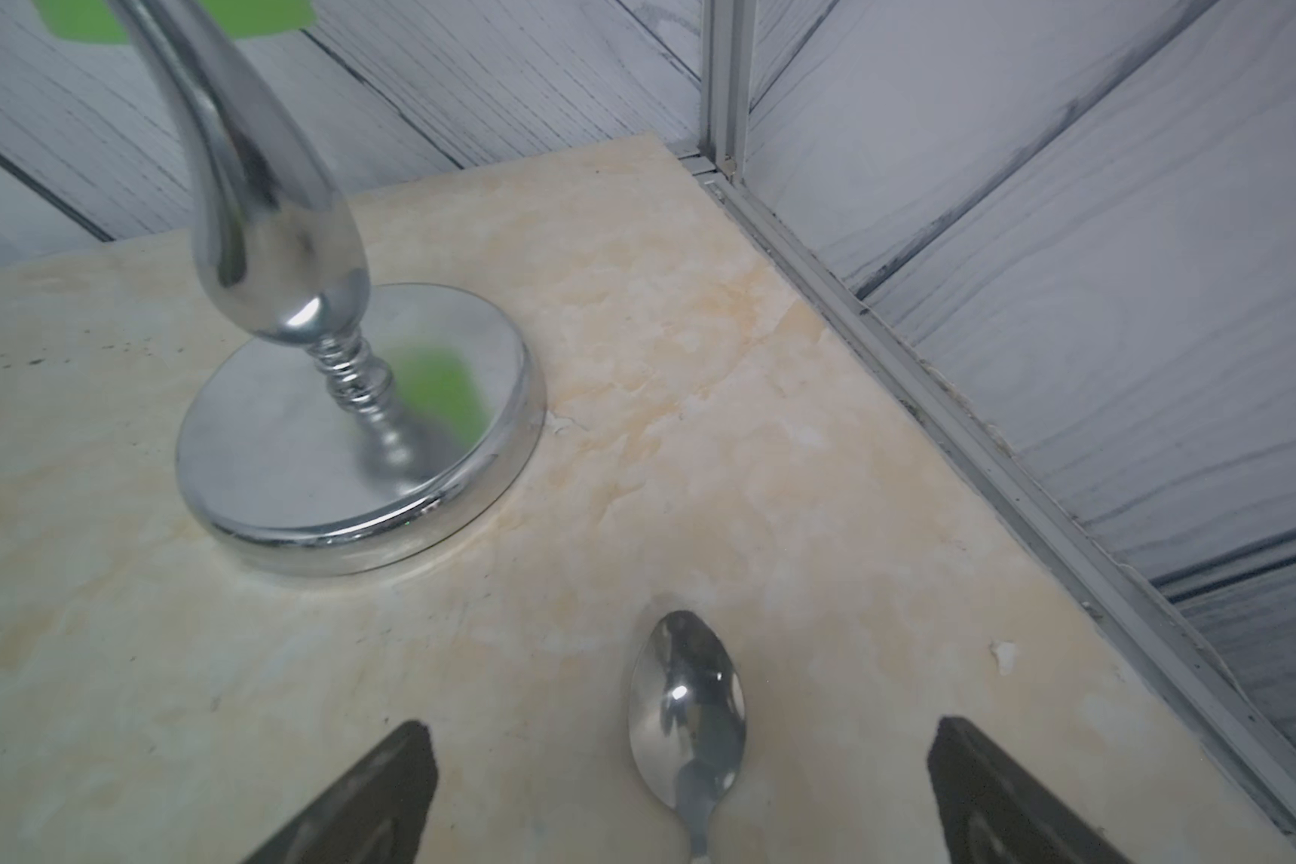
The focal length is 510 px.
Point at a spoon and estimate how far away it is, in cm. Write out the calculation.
Position in the image: (687, 711)
Endpoints: (628, 738), (745, 735)
Size in the image = √((745 - 628)² + (738 - 735)²) = 117 px
Physical size ≈ 3.5 cm
Depth = focal length × physical size / size in the image = 510 × 3.5 / 117 = 15.3 cm
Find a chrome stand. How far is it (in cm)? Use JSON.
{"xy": [344, 461], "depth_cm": 19.4}
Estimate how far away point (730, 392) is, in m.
0.246
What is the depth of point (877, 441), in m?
0.230
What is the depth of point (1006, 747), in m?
0.158
